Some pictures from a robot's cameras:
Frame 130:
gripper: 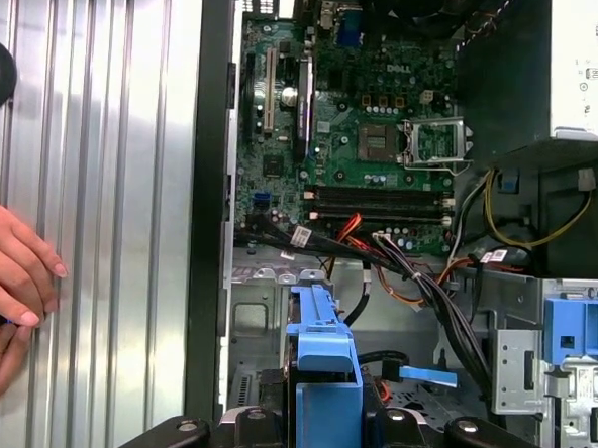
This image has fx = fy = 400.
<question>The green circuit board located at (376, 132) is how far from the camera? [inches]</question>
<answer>16.9 in</answer>
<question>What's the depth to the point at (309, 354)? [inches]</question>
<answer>4.9 in</answer>
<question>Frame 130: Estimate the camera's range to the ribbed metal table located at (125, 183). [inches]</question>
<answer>16.7 in</answer>
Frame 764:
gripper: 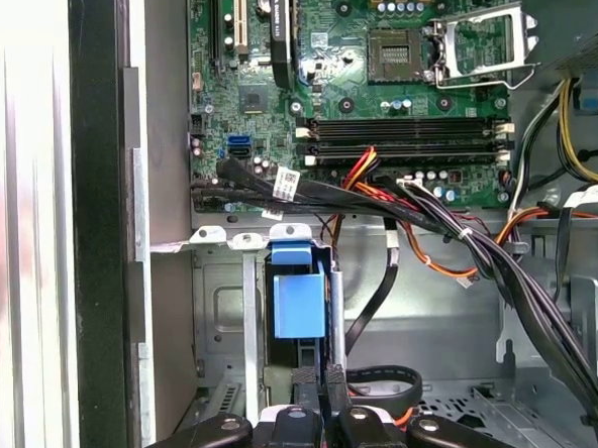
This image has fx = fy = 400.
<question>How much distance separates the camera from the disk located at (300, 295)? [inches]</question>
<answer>6.5 in</answer>
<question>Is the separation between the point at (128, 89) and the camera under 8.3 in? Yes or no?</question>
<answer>yes</answer>
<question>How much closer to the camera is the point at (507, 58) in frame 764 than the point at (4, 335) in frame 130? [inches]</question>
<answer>2.9 in</answer>
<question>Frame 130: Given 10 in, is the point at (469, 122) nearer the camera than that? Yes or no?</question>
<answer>no</answer>
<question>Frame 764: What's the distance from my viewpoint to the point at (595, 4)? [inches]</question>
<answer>9.0 in</answer>
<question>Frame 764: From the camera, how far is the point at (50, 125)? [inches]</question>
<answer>12.7 in</answer>
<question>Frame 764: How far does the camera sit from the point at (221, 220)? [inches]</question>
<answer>12.4 in</answer>
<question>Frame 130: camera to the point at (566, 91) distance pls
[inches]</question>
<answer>12.1 in</answer>
